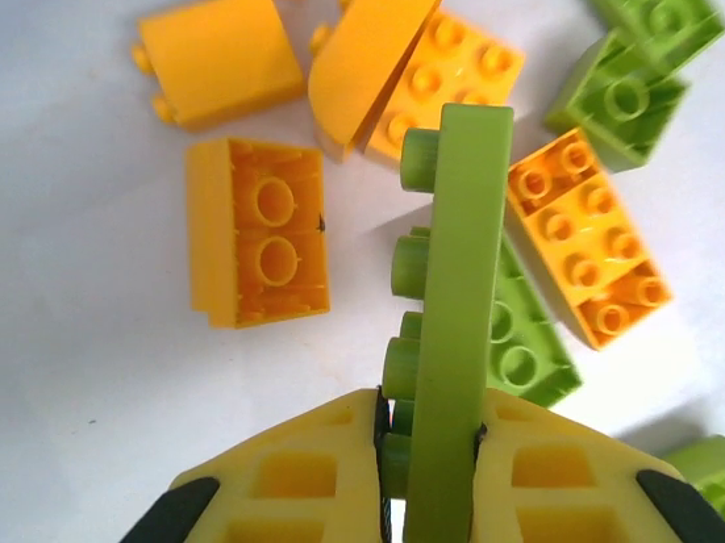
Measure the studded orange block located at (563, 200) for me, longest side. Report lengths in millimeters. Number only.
61

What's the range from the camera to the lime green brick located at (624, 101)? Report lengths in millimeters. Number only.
167

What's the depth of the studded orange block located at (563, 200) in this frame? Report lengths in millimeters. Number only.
159

